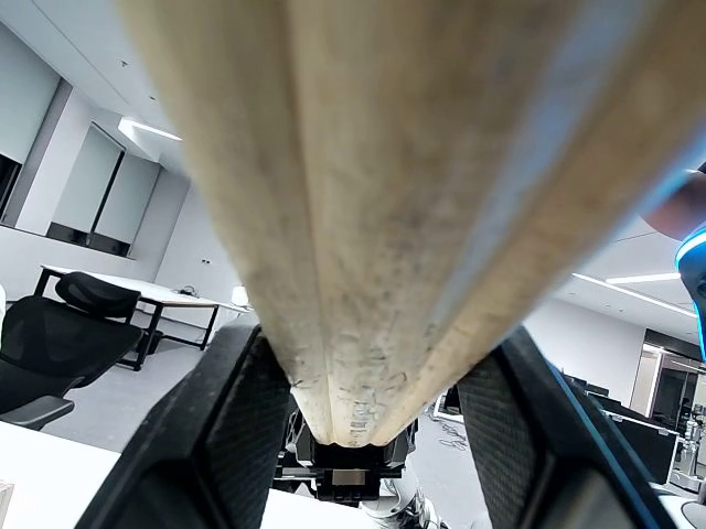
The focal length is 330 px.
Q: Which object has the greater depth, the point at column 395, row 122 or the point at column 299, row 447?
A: the point at column 299, row 447
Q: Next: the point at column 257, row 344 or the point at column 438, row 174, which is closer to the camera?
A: the point at column 438, row 174
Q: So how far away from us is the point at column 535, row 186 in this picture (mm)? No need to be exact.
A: 34mm
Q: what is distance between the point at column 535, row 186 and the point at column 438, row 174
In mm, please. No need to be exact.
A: 10mm
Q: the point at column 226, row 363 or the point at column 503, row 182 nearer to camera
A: the point at column 503, row 182
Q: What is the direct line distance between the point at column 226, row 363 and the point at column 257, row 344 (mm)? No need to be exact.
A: 7mm
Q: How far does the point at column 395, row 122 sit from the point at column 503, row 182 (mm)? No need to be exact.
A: 13mm
